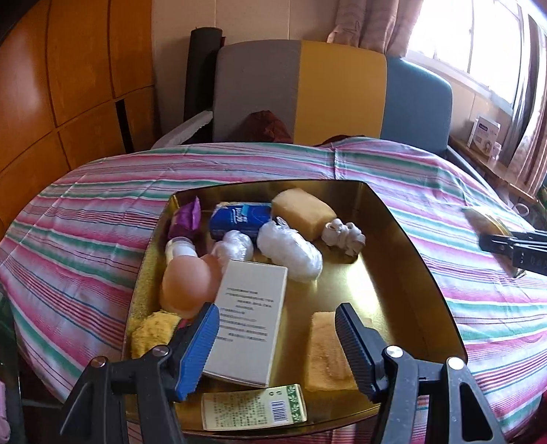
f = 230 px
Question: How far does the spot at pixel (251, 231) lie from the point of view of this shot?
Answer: About 26.2 cm.

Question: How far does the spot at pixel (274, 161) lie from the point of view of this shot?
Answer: About 47.2 cm.

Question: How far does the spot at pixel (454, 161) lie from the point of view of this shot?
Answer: About 79.2 cm.

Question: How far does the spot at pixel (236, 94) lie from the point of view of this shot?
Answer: About 91.4 cm.

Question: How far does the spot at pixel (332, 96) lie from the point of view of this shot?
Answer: About 85.0 cm.

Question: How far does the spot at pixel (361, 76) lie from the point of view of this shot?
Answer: About 78.6 cm.

